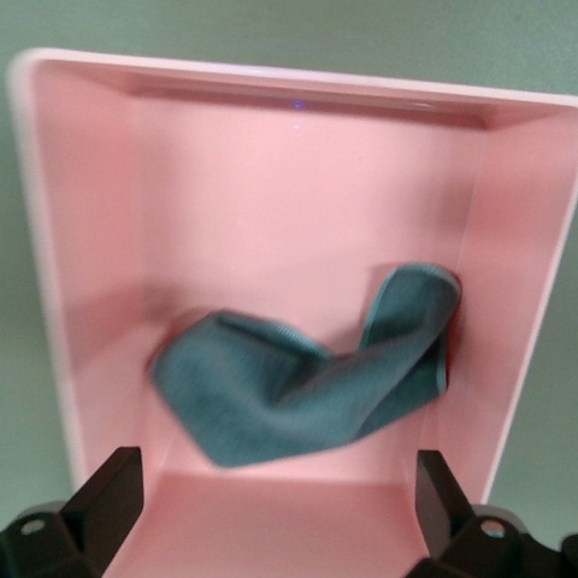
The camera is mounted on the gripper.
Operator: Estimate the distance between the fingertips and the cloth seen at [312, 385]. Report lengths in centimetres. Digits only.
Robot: 15.3
